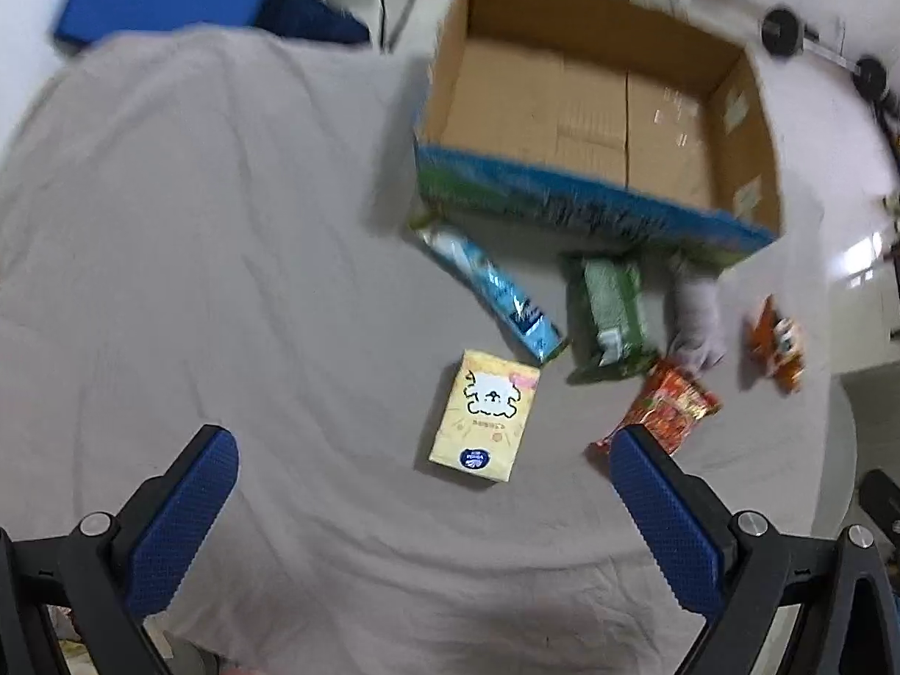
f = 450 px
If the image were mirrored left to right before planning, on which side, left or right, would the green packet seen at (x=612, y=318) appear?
left
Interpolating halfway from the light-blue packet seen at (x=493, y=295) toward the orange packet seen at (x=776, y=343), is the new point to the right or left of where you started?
right
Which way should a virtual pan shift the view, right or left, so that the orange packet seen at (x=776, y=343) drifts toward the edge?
left
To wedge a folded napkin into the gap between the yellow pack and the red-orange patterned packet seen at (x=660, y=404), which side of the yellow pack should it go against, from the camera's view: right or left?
right
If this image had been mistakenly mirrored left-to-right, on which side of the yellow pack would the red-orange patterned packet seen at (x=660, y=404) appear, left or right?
left
